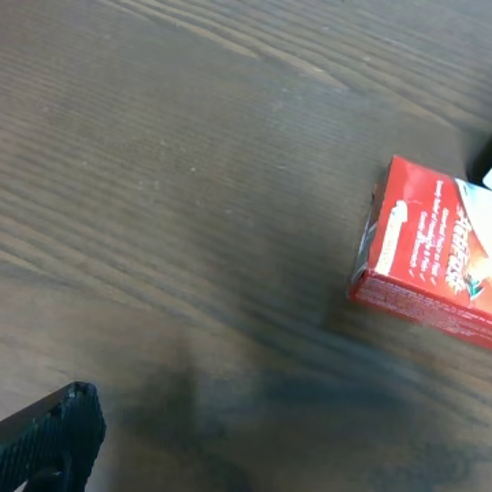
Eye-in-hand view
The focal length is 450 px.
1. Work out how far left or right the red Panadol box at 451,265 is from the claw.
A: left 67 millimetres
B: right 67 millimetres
B: right 67 millimetres
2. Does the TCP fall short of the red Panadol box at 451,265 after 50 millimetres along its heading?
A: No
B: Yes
B: Yes
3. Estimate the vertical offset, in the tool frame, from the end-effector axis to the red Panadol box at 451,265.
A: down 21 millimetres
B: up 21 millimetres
A: down 21 millimetres
